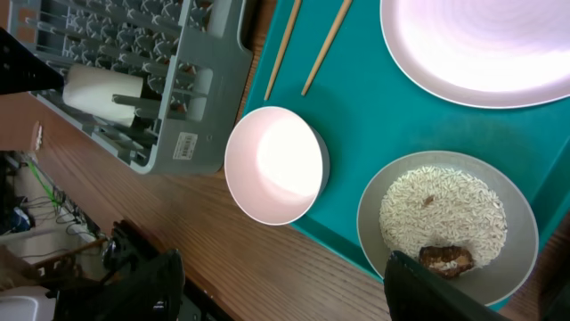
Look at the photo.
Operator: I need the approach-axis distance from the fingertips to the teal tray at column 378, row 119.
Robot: 20 cm
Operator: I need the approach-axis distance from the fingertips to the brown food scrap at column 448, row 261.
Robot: 10 cm
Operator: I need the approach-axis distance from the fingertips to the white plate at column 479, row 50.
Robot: 18 cm
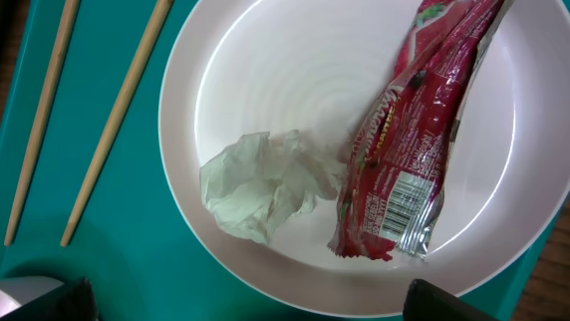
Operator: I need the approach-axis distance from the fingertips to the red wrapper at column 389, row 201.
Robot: 6 cm
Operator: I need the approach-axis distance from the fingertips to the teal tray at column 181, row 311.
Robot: 7 cm
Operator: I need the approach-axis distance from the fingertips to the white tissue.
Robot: 6 cm
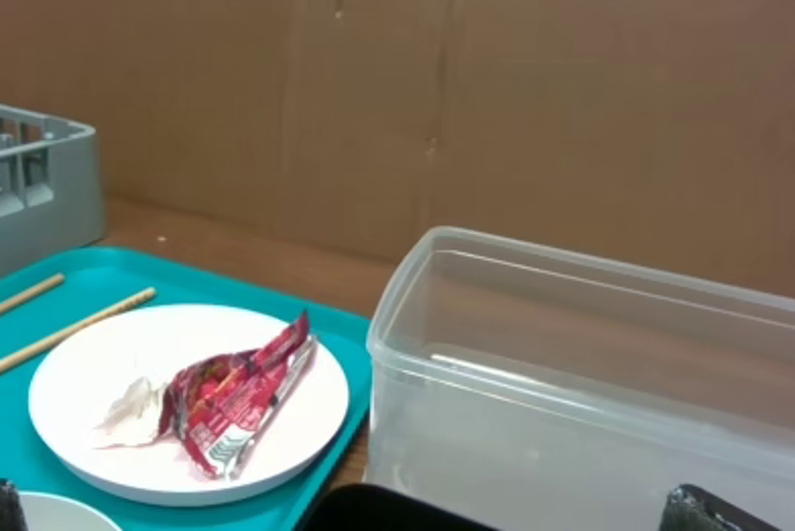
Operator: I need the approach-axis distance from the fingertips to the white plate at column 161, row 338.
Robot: 33 cm
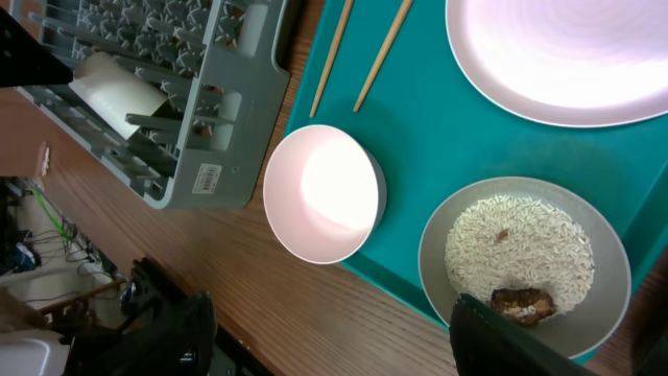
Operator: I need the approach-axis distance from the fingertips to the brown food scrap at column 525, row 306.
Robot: 10 cm
